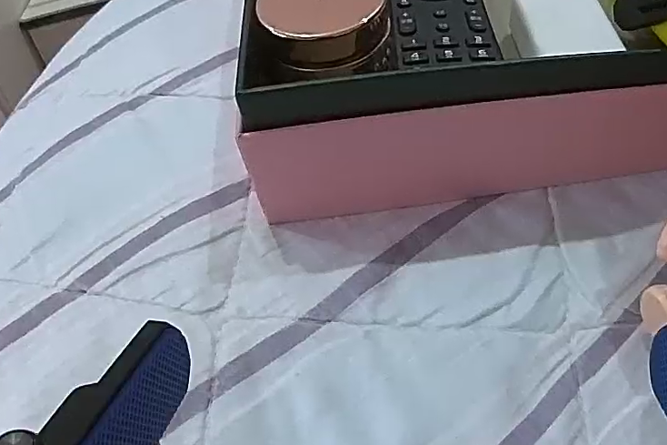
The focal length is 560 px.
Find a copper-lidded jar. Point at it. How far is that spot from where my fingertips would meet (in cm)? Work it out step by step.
Where the fingertips would meet: pixel (413, 310), depth ≈ 13.1 cm
Copper-lidded jar: pixel (324, 15), depth ≈ 17.3 cm
Forward = object depth − fingertip depth = 17.3 − 13.1 = 4.2 cm
Right of the fingertips ≈ -2.8 cm
Down from the fingertips ≈ -8.2 cm
Total distance = √(forward² + right² + down²) = √(4.2² + (-2.8)² + (-8.2)²) = 9.6 cm
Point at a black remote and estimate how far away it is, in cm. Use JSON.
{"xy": [440, 23], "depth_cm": 22.8}
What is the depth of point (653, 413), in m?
0.145
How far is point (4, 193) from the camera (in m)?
0.191
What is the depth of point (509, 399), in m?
0.149
